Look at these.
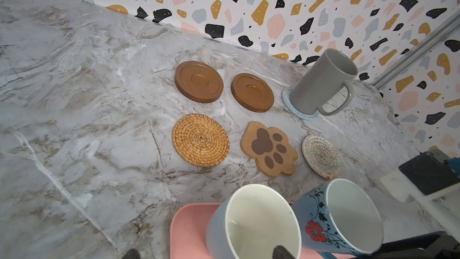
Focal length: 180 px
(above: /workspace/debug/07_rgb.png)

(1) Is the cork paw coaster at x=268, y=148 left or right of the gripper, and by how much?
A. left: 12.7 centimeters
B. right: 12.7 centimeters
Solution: B
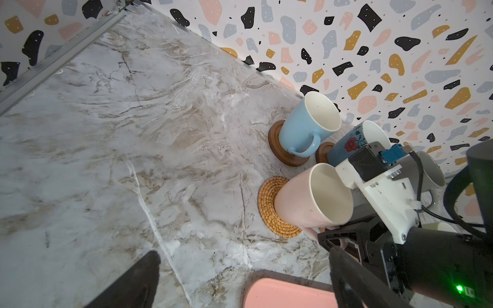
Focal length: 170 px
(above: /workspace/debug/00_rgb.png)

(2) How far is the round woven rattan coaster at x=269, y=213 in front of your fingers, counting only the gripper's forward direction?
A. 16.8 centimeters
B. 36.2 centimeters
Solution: A
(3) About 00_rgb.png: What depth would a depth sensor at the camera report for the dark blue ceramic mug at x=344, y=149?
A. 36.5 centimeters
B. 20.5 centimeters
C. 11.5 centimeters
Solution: A
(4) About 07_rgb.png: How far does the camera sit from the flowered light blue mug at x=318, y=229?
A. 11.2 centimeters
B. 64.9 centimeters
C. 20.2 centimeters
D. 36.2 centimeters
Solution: C
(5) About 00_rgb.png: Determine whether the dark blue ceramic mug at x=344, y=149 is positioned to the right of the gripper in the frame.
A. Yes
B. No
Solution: A
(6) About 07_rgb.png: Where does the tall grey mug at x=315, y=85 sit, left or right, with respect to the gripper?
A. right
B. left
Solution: A
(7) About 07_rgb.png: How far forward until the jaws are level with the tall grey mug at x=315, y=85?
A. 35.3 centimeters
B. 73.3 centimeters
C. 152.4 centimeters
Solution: A
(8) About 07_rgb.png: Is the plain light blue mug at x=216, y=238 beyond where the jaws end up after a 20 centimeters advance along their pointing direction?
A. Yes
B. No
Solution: B
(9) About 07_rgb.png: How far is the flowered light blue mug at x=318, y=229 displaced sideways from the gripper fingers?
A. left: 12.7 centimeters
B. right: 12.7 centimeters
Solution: B
